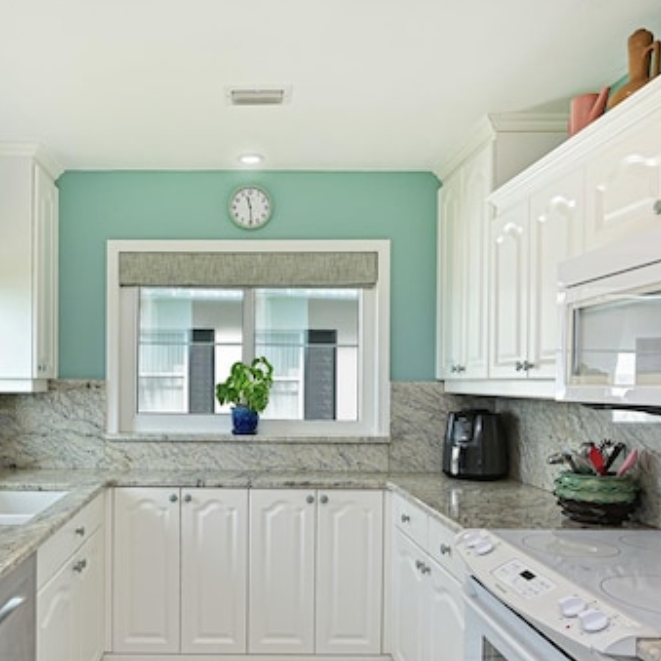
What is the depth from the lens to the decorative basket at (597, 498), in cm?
212.3
